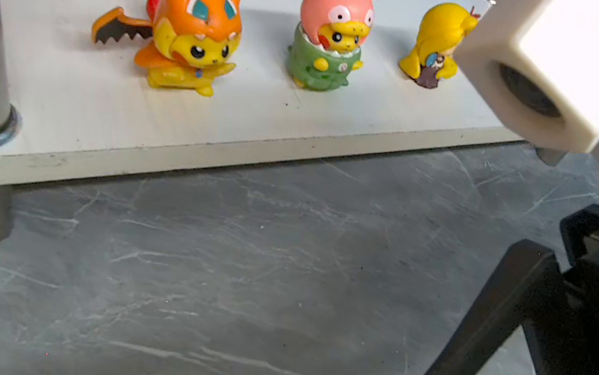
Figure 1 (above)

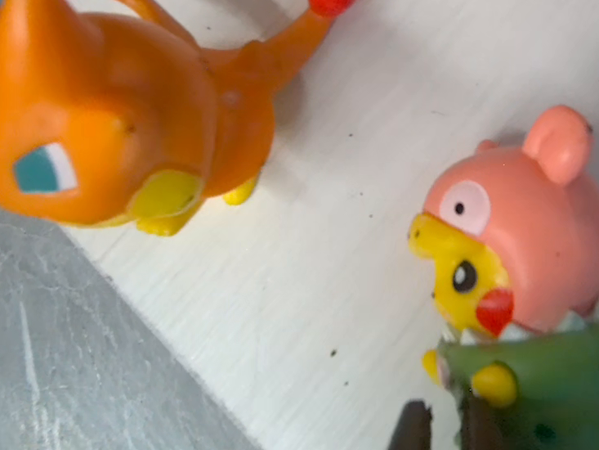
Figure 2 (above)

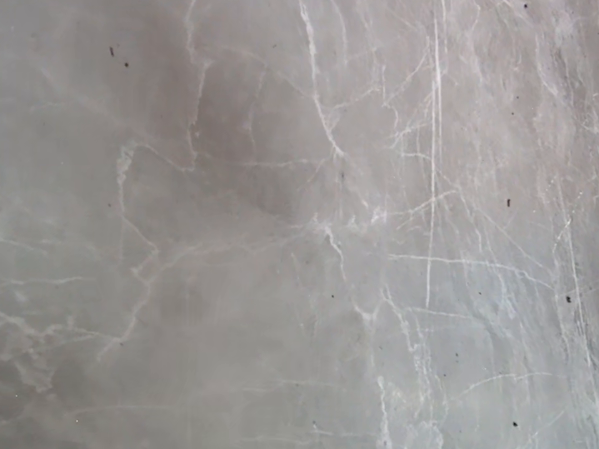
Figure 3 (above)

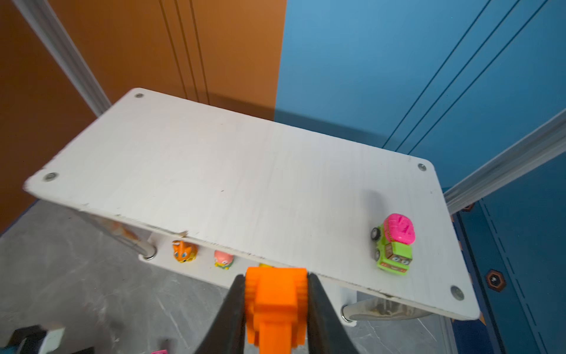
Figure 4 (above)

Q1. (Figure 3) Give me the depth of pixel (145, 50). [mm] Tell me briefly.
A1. 185 millimetres.

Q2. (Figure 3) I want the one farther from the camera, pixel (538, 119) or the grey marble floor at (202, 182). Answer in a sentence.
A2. I think pixel (538, 119).

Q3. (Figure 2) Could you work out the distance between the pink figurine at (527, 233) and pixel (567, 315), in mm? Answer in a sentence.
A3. My estimate is 15 millimetres.

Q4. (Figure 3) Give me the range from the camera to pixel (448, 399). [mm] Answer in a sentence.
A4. I'd estimate 224 millimetres.

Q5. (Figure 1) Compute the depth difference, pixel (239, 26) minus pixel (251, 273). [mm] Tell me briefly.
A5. About -58 millimetres.

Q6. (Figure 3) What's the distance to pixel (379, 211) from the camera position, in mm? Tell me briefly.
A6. Depth: 222 millimetres.

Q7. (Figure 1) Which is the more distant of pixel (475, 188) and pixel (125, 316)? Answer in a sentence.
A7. Pixel (475, 188), it's more distant.

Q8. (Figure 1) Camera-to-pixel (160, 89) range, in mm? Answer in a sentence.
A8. I'd estimate 267 millimetres.

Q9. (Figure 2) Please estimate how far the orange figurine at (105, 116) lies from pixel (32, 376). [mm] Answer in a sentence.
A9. My estimate is 166 millimetres.

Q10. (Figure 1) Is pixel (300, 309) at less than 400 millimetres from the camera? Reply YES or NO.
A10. YES.

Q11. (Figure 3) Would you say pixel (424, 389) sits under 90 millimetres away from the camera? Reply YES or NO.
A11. NO.

